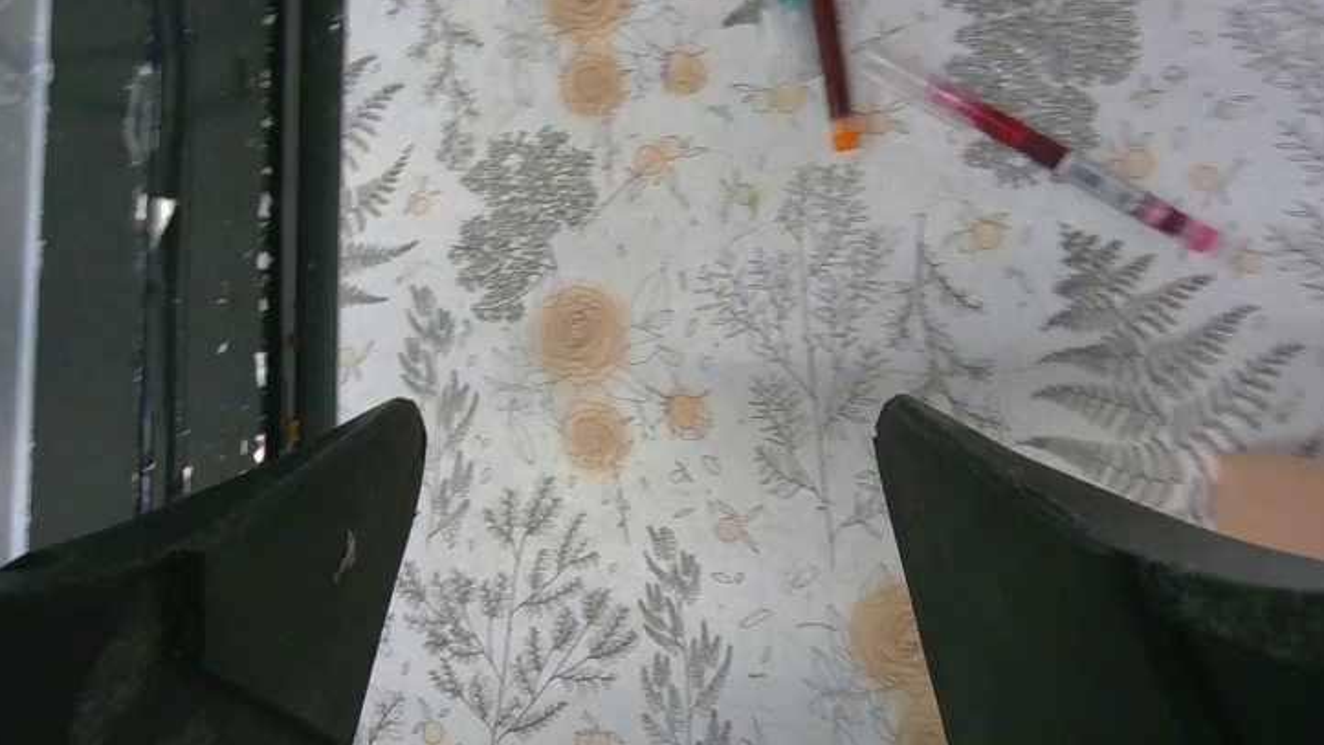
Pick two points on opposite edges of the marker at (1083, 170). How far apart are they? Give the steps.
Real span ≈ 14.3 cm
Endpoints: (868, 57), (1217, 241)
Span in the image = √((1217 − 868)² + (241 − 57)²) = 395 px
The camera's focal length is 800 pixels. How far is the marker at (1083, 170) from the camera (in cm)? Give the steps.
Depth = focal length × real span ÷ span in the image = 800 × 14.3 ÷ 395 = 29.0 cm
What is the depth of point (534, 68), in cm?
34.1
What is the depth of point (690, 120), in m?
0.326
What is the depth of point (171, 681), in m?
0.073
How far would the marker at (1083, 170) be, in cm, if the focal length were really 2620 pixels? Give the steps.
Depth = focal length × real span ÷ span in the image = 2620 × 14.3 ÷ 395 = 94.9 cm
